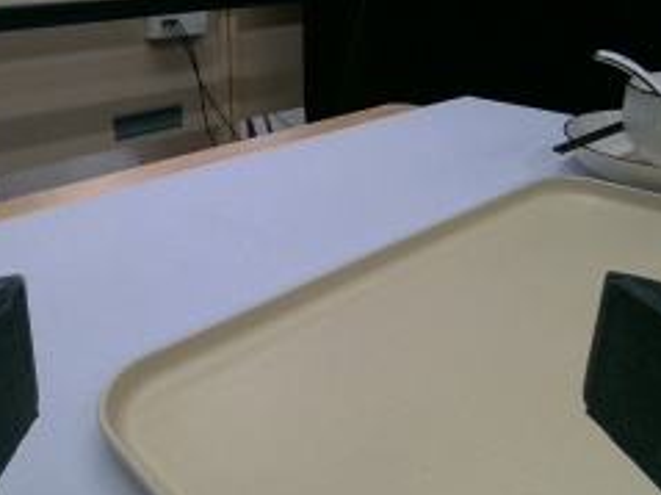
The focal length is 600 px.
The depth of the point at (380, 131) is 608mm.
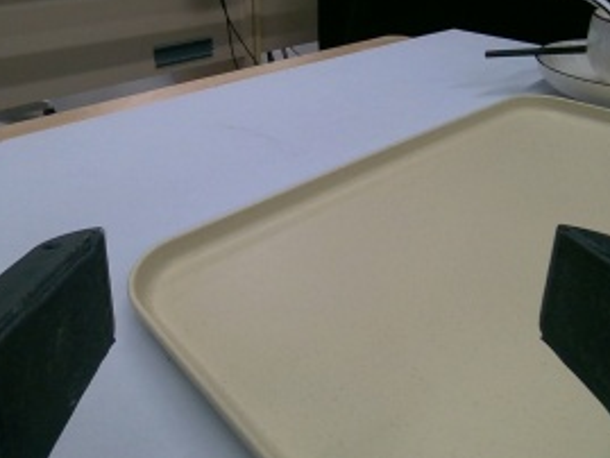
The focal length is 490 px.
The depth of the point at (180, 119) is 405mm.
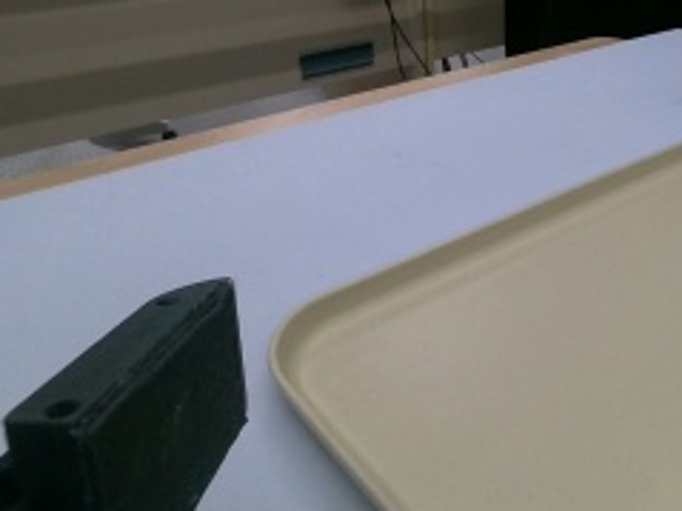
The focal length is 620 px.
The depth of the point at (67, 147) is 1358mm.
